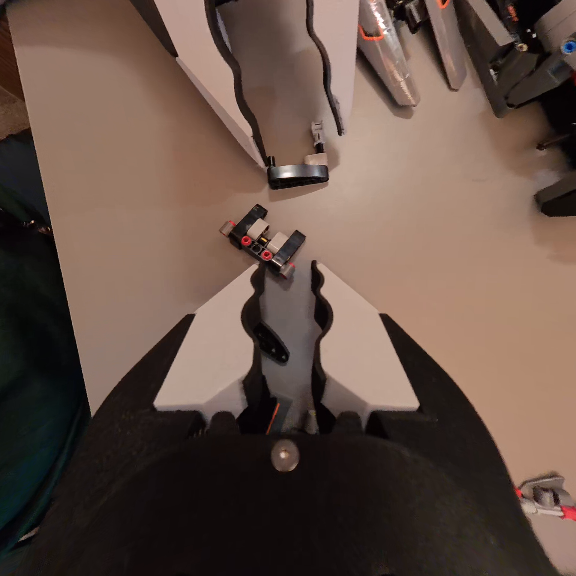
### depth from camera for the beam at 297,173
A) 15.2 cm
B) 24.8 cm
A

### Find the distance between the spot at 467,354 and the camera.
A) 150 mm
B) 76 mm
A

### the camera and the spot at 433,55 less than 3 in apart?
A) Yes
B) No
B

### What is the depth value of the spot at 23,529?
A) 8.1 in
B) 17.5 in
A

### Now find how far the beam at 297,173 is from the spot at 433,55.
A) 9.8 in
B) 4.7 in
B

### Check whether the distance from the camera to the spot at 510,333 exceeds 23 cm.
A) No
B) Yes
A

